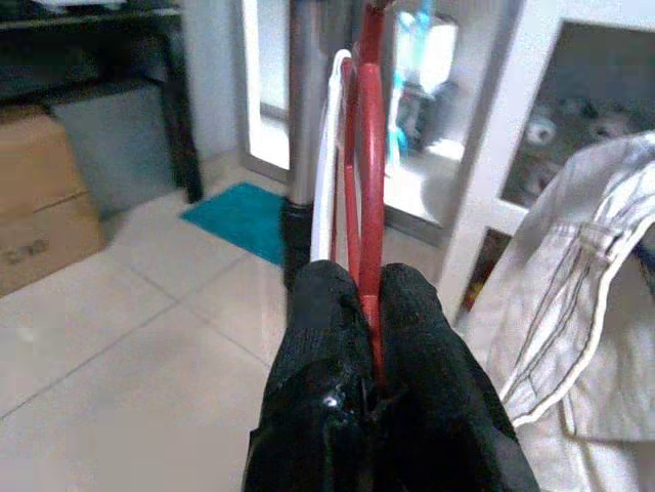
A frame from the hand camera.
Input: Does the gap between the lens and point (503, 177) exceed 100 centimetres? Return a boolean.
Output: False
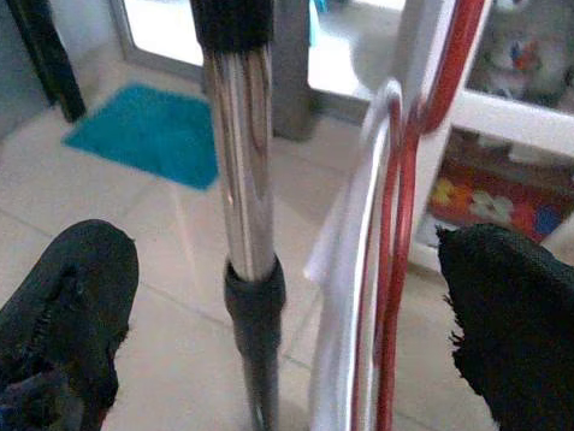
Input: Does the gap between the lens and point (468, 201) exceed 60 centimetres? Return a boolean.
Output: True
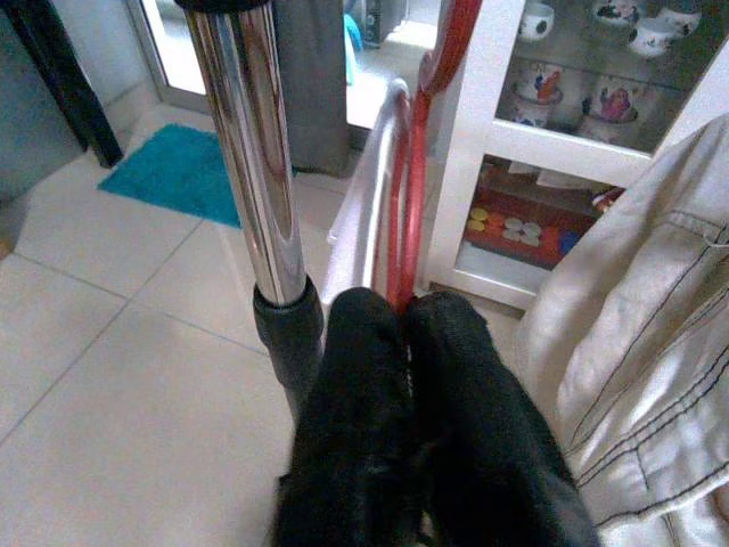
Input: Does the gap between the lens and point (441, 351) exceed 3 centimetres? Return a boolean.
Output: True
